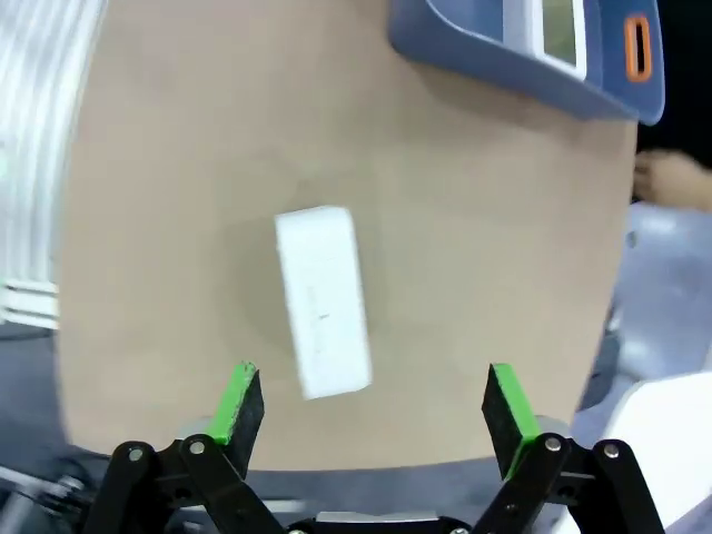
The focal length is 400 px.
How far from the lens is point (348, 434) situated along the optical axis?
369 mm

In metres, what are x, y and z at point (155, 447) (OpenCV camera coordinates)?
(-0.185, 0.158, 0.315)

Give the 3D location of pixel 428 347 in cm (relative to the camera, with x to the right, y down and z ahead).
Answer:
(6.9, 6.9, 37.6)

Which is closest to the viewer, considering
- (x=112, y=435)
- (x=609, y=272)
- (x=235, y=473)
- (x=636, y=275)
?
(x=235, y=473)

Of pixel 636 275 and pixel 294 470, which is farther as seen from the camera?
pixel 636 275

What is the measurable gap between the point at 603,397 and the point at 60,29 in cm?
169.0

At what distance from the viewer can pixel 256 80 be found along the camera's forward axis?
0.294 metres

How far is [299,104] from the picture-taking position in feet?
1.006

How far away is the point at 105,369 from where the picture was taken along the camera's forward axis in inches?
11.46

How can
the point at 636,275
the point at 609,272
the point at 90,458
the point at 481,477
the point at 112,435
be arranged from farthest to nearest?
the point at 636,275
the point at 481,477
the point at 90,458
the point at 609,272
the point at 112,435

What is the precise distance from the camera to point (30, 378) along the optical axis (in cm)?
93.6

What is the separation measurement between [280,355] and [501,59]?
0.996 feet

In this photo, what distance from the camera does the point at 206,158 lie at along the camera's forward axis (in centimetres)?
29.3

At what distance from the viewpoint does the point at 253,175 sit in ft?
1.003

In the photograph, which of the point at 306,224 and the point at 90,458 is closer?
the point at 306,224

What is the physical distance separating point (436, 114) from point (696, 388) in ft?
2.663

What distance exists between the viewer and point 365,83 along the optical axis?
31.9 centimetres

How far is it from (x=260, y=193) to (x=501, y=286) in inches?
9.73

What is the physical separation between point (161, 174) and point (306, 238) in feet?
0.449

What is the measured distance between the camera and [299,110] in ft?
1.009

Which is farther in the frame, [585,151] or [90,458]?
[90,458]

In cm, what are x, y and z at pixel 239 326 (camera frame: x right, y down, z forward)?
(-9.6, 4.2, 32.1)

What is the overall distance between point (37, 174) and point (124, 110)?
0.702ft
